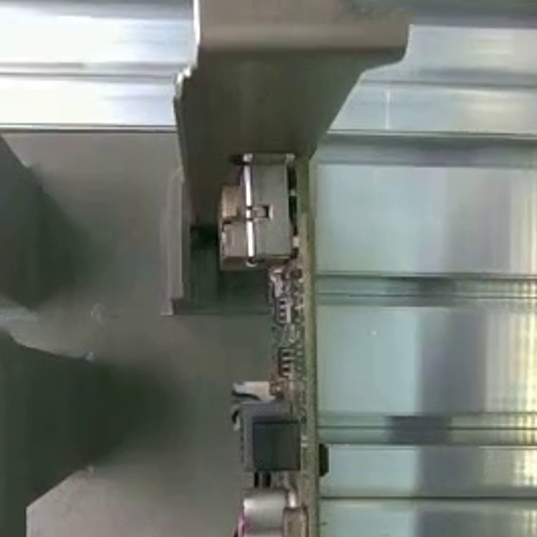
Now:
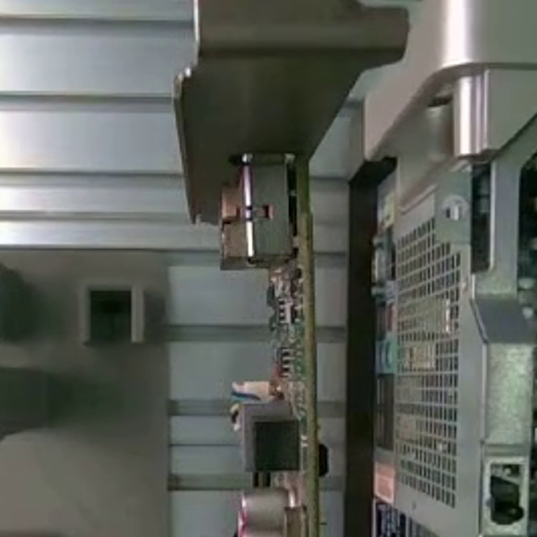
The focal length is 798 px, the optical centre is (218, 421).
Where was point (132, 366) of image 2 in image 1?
[252, 352]
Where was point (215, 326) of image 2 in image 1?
[403, 277]
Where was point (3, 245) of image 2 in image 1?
[8, 125]
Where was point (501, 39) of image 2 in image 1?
out of view
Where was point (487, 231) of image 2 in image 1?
out of view
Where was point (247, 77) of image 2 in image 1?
on the gripper
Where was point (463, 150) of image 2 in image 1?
out of view
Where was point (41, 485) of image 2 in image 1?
out of view
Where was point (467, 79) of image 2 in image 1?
out of view
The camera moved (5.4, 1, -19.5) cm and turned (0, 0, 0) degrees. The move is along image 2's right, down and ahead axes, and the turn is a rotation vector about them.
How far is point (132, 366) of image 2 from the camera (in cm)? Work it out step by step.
In image 1: (252, 352)
Lens distortion: small
Corrected for the turn = (252, 352) rotated by (0, 0, 0) degrees = (252, 352)
Parallax in x = 252 - 132 = 120 px
Pixels from centre = 252 - 218 = 34 px
Depth = (focal length * move right - pixels from centre * move ahead) / parallax = (798 * 5.4 - 34 * (-19.5)) / 120 = (4309.2 - (-663)) / 120 = 4972.2 / 120 = 41.4 cm
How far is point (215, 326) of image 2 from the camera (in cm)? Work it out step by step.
In image 1: (403, 277)
Lens distortion: small
Corrected for the turn = (403, 277) rotated by (0, 0, 0) degrees = (403, 277)
Parallax in x = 403 - 215 = 188 px
Pixels from centre = 403 - 218 = 185 px
Depth = (focal length * move right - pixels from centre * move ahead) / parallax = (798 * 5.4 - 185 * (-19.5)) / 188 = (4309.2 - (-3607.5)) / 188 = 7916.7 / 188 = 42.1 cm
